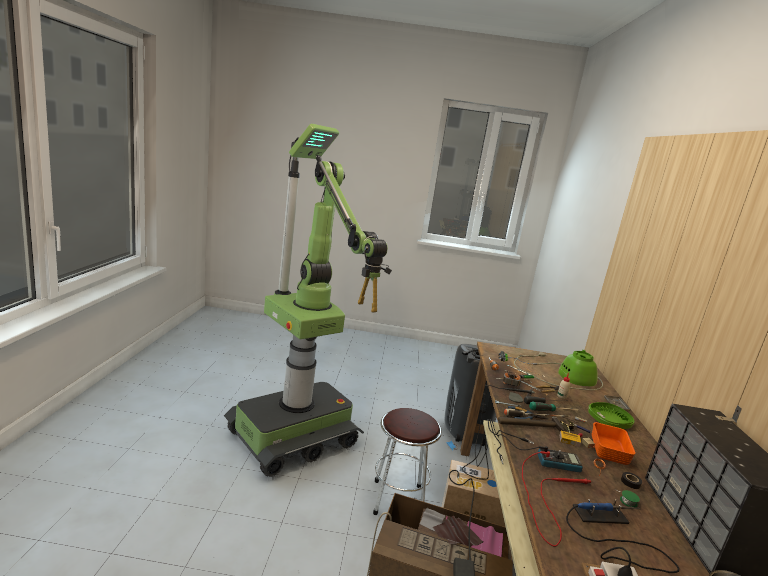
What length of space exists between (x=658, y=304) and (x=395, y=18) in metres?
2.84

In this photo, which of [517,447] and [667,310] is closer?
[517,447]

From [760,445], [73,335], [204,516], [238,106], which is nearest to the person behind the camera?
[760,445]

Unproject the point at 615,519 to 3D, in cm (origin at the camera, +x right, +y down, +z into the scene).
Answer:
(69.6, 69.6, 141.5)

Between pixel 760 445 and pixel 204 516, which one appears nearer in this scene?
pixel 760 445

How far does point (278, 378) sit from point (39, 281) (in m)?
1.53

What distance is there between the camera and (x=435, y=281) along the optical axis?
4.23m

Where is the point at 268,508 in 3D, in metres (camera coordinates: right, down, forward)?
(-0.538, 1.027, 2.193)

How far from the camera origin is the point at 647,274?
217.9 cm

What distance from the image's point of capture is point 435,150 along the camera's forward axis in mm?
3994

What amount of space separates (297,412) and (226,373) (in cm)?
100.7

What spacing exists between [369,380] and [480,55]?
2.66 metres

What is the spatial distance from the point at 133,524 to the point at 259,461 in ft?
1.97

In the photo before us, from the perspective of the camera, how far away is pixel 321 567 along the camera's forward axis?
1933mm

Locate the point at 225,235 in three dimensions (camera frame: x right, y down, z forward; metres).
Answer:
(-1.436, -0.476, 4.266)

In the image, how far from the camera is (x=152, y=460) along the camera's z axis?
2.39 m

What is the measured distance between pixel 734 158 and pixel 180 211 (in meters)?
3.54

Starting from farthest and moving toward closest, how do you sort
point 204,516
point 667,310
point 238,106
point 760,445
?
point 238,106
point 204,516
point 667,310
point 760,445

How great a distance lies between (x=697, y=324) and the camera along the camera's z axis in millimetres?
1760

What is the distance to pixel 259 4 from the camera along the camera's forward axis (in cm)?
371.2

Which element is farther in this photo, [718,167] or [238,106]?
[238,106]

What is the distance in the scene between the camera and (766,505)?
1.19 metres

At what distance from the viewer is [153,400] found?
2.88 metres
